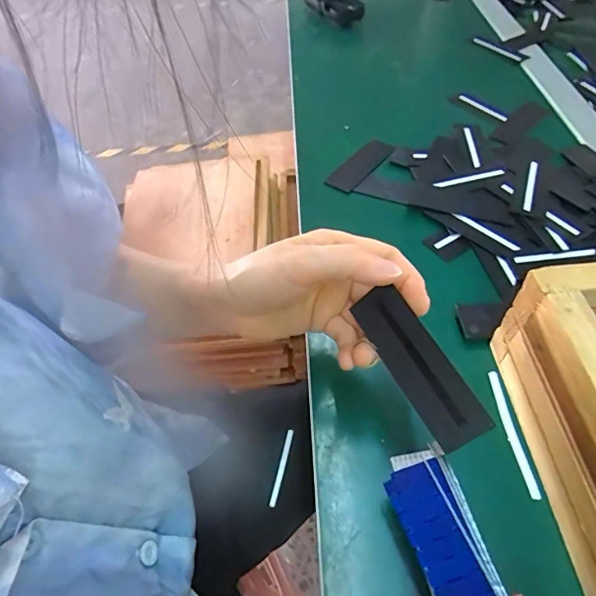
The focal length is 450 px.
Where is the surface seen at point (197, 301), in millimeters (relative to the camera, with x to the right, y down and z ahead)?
(-61, 2, 271)

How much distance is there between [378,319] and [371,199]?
0.21m

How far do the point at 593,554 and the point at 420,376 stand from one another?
0.392 feet

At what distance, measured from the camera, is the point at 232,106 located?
2.34 meters

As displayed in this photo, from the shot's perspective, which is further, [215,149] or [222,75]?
[222,75]

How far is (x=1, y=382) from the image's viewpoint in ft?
0.65

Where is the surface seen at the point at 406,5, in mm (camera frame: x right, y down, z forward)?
(219, -591, 902)

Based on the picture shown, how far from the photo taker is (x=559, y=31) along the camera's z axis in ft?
2.35

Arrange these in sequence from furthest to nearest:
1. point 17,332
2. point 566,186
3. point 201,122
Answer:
1. point 201,122
2. point 566,186
3. point 17,332

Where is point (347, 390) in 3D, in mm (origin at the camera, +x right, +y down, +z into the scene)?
(33, 63, 304)

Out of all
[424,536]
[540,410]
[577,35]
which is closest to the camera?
[424,536]

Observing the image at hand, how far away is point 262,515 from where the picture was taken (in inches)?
18.28

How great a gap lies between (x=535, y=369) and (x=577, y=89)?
1.583 ft

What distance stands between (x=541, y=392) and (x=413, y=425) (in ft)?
0.25

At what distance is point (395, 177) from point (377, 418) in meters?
0.26

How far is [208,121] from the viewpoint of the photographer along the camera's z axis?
2301mm

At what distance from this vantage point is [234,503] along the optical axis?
0.47 m

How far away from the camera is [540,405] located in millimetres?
261

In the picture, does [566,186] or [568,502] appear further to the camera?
[566,186]

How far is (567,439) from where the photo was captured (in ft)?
0.78

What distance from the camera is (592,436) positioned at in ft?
0.70

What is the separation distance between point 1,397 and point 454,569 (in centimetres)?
22.2

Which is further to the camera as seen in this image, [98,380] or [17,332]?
[98,380]
